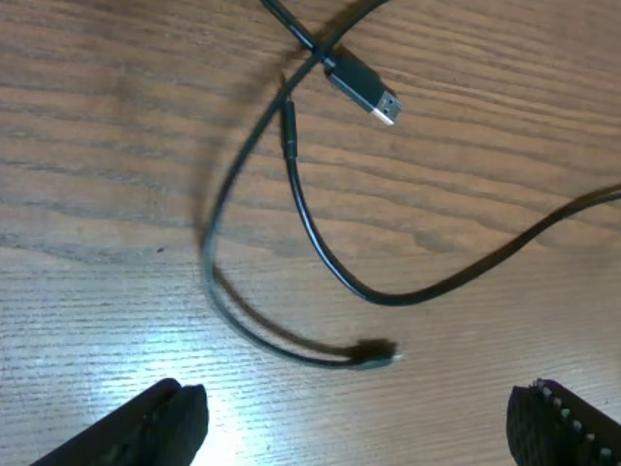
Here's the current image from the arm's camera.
In this photo, does pixel column 69, row 131 lie less than 100 millimetres from the point the shot was taken from? Reply YES or NO. NO.
Please give distance of pixel column 486, row 241 from pixel column 139, row 434. Approx. 245 millimetres.
Which is nearer in depth, pixel column 478, row 236 or pixel column 139, row 434? Pixel column 139, row 434.
Determine whether pixel column 27, row 131 is positioned at a distance of less than 360 millimetres from the camera. Reply YES or NO. YES.
How much farther off is pixel column 462, row 380 than pixel column 54, row 255? Approx. 91 millimetres.
